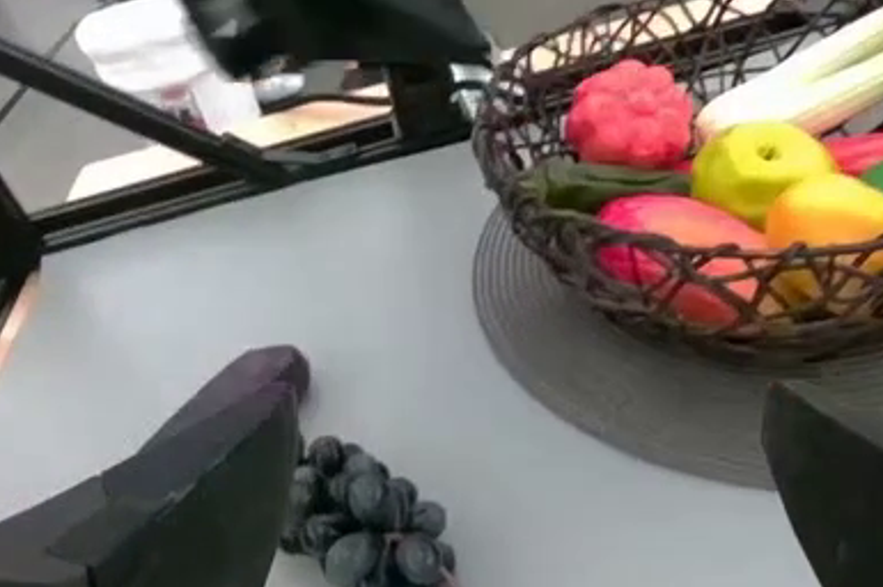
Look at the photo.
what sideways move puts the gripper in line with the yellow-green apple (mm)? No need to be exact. right by 144 mm
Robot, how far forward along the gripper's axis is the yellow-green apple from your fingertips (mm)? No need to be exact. 280 mm
